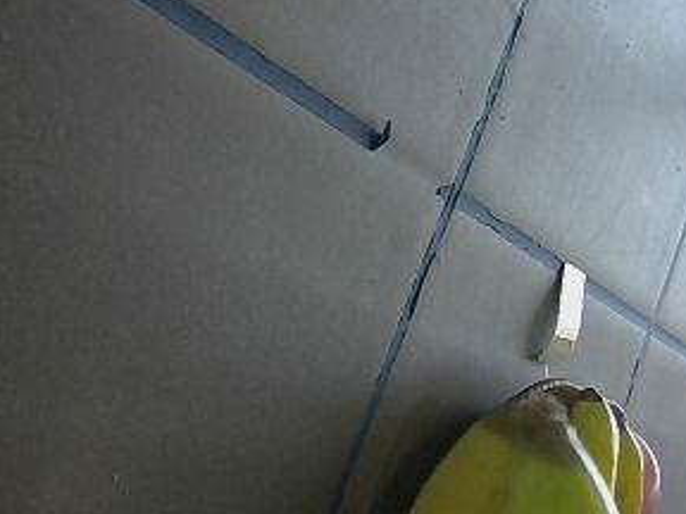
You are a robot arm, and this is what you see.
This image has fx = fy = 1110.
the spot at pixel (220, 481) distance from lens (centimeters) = 53.2
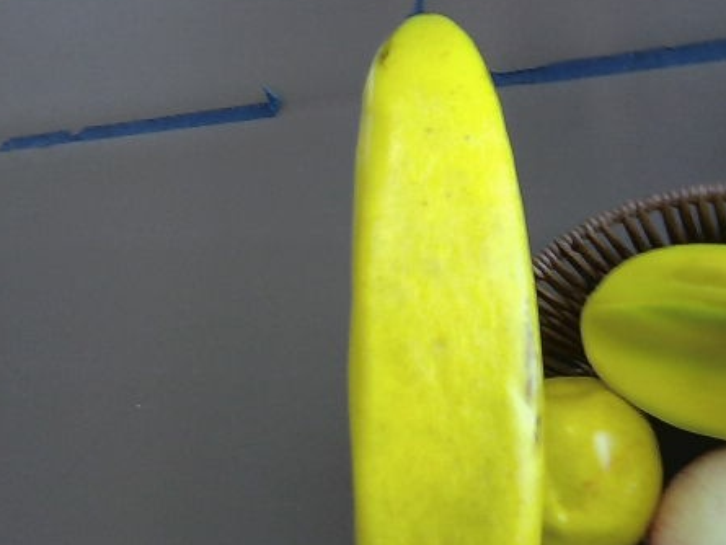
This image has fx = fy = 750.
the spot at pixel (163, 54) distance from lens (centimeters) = 52.3
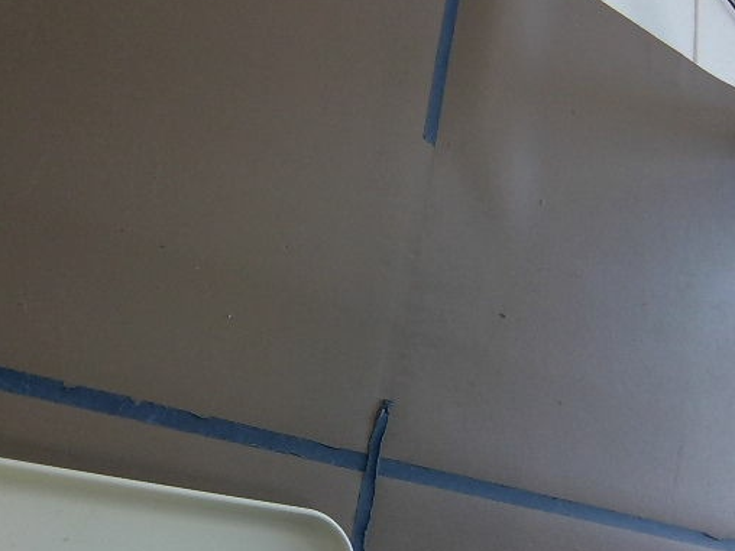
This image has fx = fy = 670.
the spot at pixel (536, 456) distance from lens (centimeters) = 43.4
